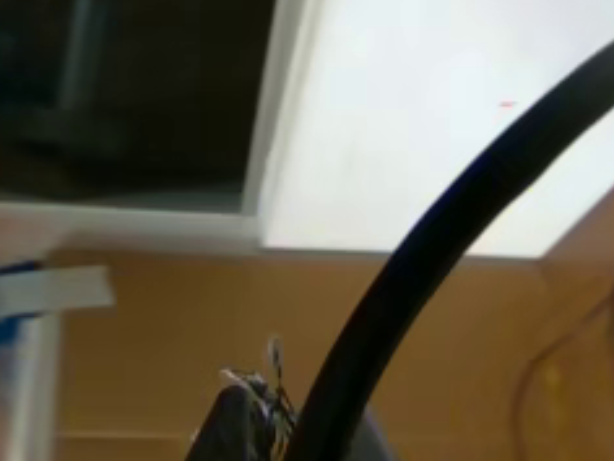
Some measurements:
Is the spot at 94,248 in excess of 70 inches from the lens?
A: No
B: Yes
A
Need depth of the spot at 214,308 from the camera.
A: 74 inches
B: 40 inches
B
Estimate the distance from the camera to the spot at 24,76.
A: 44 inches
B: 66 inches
A
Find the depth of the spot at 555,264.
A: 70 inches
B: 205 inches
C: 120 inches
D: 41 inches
D
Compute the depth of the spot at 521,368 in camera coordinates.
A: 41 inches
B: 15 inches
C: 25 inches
A
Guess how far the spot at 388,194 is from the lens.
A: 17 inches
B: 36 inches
B
